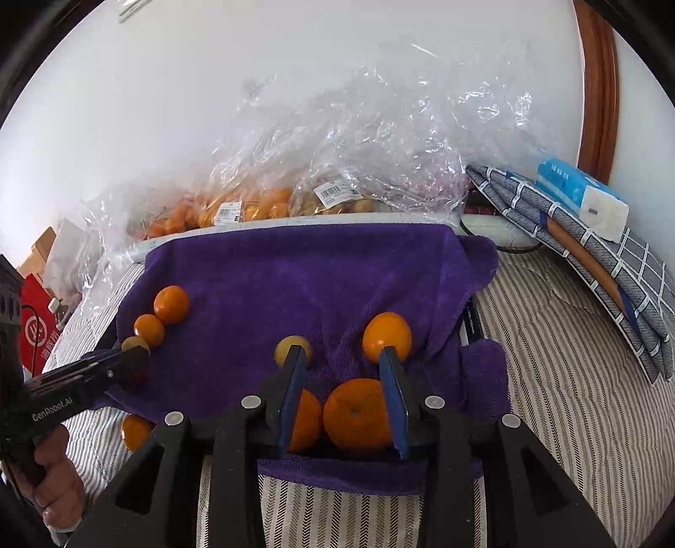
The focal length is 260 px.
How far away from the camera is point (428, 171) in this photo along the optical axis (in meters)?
0.249

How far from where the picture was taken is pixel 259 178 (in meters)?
0.350

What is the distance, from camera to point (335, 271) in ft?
0.783

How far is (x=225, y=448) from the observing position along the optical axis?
0.054 meters

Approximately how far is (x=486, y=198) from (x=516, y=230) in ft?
0.177

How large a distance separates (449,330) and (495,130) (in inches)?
6.85

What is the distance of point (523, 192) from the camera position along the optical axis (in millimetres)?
204

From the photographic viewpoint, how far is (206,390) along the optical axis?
0.541ft

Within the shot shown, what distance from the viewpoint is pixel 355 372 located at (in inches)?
6.34

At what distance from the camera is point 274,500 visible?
0.110 m

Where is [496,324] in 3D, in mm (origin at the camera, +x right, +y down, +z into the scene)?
(125, 30, 183)

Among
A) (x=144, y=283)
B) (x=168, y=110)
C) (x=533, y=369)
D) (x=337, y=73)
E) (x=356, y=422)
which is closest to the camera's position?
(x=356, y=422)

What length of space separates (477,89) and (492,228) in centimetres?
14.7

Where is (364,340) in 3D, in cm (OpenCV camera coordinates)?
(1.4, 3.4, 16.3)

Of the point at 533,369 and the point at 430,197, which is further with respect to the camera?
the point at 430,197

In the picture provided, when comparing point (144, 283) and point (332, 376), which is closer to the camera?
point (332, 376)

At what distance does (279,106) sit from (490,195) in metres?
0.313

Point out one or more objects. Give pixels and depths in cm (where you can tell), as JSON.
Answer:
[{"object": "towel", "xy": [295, 274], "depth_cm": 24.4}, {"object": "small yellow fruit", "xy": [283, 348]}, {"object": "tissue pack", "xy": [581, 202]}]
